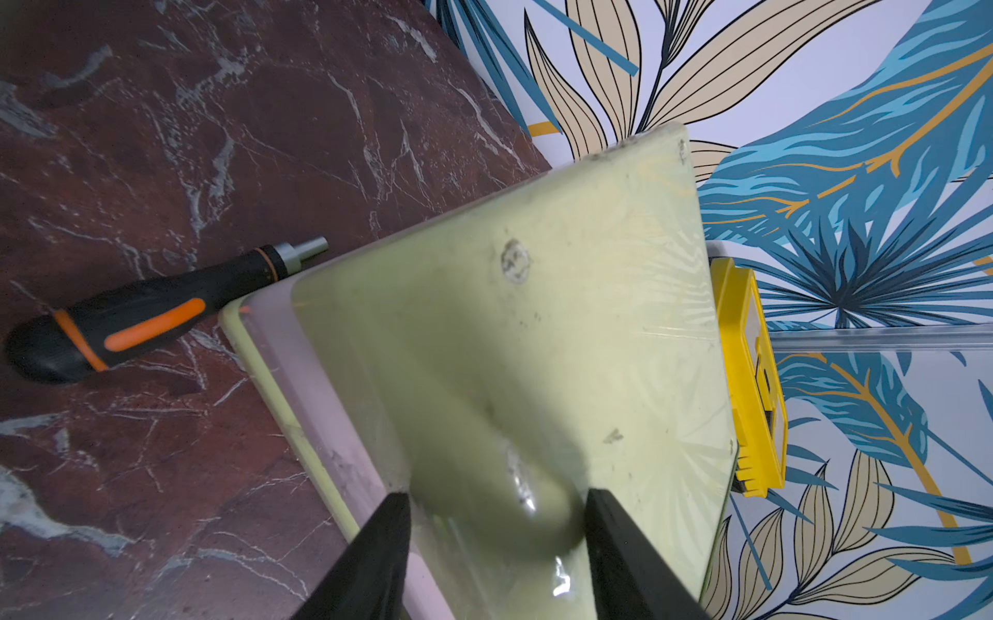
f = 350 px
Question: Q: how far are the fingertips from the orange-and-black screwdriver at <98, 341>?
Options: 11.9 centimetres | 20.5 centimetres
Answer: 20.5 centimetres

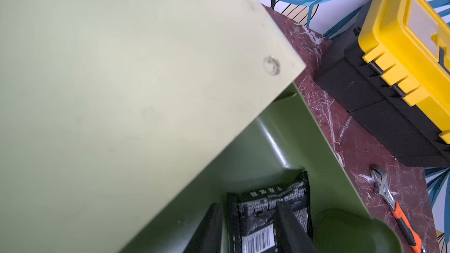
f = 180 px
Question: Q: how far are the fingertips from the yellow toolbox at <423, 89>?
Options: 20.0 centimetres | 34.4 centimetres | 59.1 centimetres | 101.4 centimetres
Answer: 34.4 centimetres

